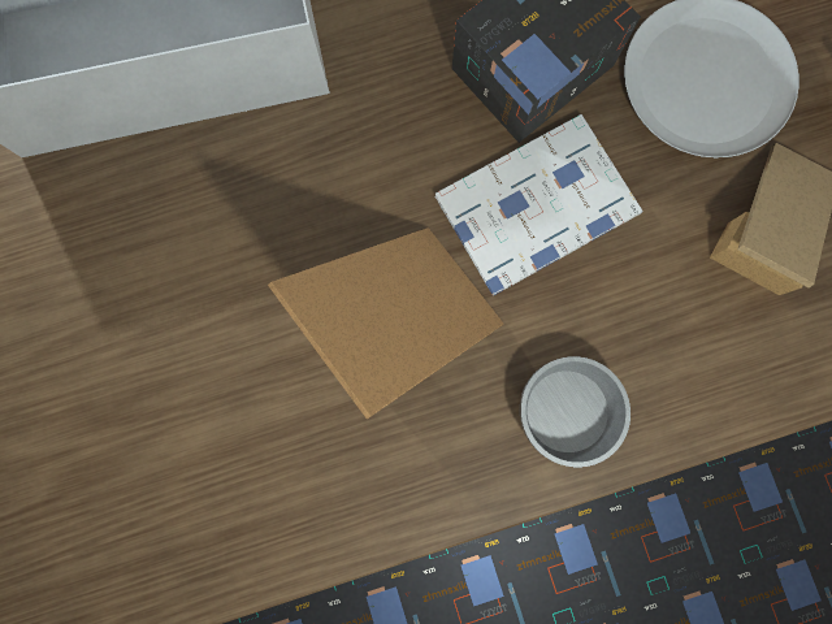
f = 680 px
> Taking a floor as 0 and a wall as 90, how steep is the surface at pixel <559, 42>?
About 0 deg.
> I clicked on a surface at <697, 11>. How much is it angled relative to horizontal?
About 22 deg.
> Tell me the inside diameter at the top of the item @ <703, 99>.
About 179 millimeters.
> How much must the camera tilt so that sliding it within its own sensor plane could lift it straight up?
About 81 deg.
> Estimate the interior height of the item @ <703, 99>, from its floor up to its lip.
About 11 millimeters.
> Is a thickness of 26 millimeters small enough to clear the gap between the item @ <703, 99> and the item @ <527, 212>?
Yes.
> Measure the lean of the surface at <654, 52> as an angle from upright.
About 89 deg.
